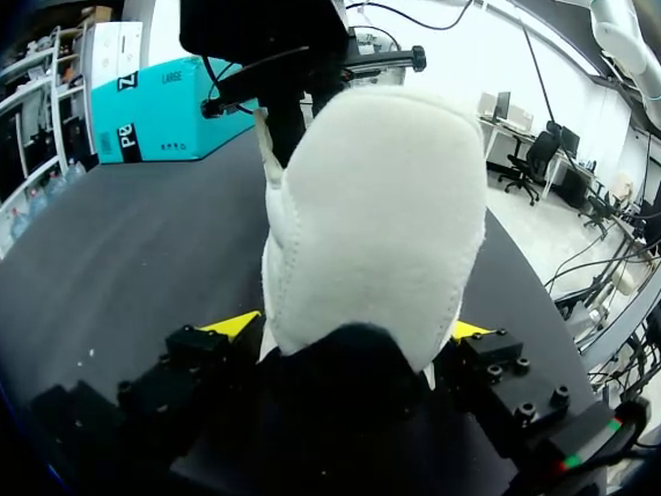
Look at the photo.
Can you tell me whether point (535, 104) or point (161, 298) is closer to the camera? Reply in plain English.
Checking point (535, 104) against point (161, 298), the one with less depth is point (161, 298).
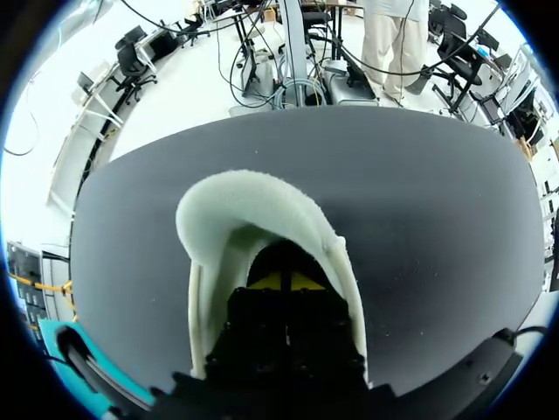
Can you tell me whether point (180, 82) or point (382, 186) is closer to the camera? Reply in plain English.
Checking point (180, 82) against point (382, 186), the one with less depth is point (382, 186).
